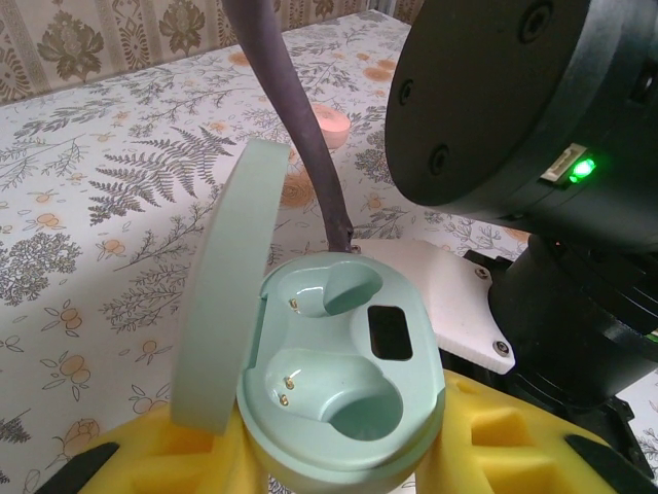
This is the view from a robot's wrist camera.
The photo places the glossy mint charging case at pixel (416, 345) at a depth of 3.2 in.
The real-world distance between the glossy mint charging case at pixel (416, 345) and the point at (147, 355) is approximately 8.5 in.
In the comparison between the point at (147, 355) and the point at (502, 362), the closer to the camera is the point at (502, 362).
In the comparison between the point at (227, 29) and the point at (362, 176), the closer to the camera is the point at (362, 176).
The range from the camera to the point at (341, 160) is 16.1 in.
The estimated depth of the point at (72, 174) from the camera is 13.5 in.
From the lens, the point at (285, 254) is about 12.5 in away.
